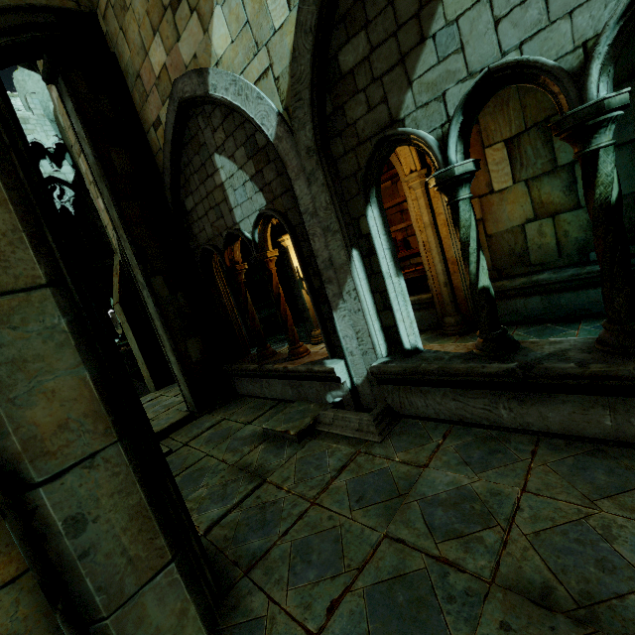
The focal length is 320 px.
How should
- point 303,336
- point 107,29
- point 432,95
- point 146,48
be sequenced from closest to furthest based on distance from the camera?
point 432,95 < point 146,48 < point 107,29 < point 303,336

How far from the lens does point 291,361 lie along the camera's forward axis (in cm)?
532

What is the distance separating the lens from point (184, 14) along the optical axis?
4508mm

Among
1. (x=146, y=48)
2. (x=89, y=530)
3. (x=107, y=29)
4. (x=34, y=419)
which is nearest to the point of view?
(x=34, y=419)

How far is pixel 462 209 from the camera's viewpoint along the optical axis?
2.96 metres

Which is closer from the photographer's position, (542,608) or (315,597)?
(542,608)

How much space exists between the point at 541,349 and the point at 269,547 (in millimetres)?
3010

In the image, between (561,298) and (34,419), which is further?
(561,298)

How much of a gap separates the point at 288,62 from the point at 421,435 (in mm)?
4503

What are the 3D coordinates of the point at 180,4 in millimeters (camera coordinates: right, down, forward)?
(-1946, -4433, 4496)

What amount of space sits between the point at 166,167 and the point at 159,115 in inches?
33.4

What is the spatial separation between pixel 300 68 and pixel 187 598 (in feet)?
15.8

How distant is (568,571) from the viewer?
6.13 ft

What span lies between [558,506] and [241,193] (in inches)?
205

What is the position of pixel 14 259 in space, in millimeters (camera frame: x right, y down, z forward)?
(-1582, -303, 1657)

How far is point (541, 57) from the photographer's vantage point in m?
2.24

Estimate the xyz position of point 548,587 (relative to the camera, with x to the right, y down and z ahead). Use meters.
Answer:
(1.33, 1.55, 1.82)

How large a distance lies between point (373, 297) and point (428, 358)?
0.98 m

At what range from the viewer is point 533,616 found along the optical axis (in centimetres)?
170

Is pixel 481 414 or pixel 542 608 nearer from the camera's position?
pixel 542 608

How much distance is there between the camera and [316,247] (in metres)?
4.20

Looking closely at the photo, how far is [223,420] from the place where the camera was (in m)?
5.88

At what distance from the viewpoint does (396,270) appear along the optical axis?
367cm
